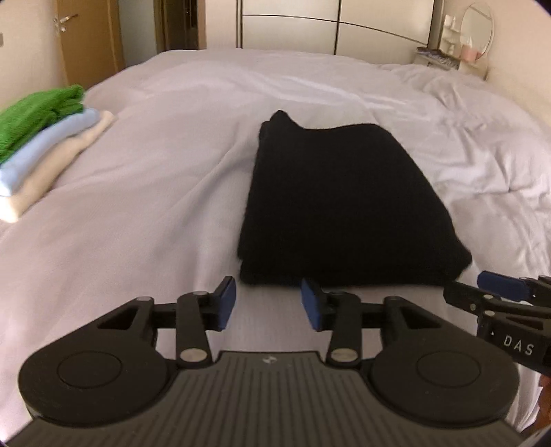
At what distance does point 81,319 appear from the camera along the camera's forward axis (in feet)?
0.490

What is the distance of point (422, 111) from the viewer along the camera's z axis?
1.909ft

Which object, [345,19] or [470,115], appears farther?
[345,19]

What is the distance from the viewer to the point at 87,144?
14.39 inches

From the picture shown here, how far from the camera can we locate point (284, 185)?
0.723 ft

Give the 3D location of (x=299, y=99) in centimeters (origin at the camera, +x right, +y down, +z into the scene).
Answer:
(6.3, -27.5, 53.2)

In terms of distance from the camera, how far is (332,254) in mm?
187

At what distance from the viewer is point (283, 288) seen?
0.644 ft

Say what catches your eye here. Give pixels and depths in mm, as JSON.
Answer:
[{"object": "white bed", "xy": [154, 193], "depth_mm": 277}, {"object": "black garment", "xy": [340, 206], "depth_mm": 216}]

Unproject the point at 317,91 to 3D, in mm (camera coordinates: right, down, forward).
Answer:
(113, -322, 570)

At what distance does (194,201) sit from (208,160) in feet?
0.292

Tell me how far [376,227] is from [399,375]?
0.169 metres

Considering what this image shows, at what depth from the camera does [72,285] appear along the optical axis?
169 mm

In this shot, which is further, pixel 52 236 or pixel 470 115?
pixel 470 115

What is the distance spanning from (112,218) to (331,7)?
88.53 inches

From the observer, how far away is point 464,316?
6.76 inches

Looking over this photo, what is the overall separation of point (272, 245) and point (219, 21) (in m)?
2.147

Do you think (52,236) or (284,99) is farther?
(284,99)
